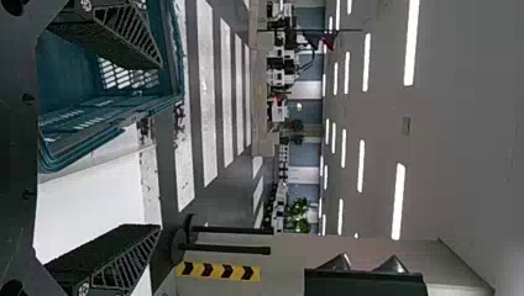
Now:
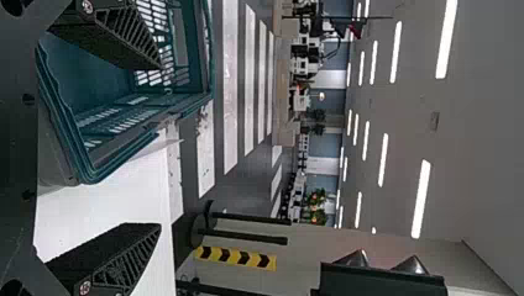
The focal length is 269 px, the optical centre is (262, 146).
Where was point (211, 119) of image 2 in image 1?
[189, 131]
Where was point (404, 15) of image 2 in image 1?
[372, 26]
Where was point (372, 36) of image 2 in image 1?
[344, 47]
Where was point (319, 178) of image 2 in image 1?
[300, 187]
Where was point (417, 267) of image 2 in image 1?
[397, 266]
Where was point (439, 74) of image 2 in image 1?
[407, 81]
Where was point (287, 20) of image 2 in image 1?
[262, 33]
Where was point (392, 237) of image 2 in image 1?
[373, 240]
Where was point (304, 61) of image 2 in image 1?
[280, 72]
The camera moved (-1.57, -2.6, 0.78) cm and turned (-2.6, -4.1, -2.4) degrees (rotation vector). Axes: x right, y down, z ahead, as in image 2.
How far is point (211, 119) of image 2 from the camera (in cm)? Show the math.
In image 1: (189, 131)
Lens distortion: small
Without the rotation = (189, 131) rotated by (2.6, 4.1, 2.4) degrees = (210, 116)
Disparity in y = 116 - 119 = -3 px, too small to triangulate
Depth by eye: about 280.5 cm
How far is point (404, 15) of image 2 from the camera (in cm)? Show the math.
In image 1: (372, 26)
Lens distortion: small
Without the rotation = (372, 26) rotated by (2.6, 4.1, 2.4) degrees = (403, 12)
Disparity in y = 12 - 15 = -3 px, too small to triangulate
Depth by eye: about 531.0 cm
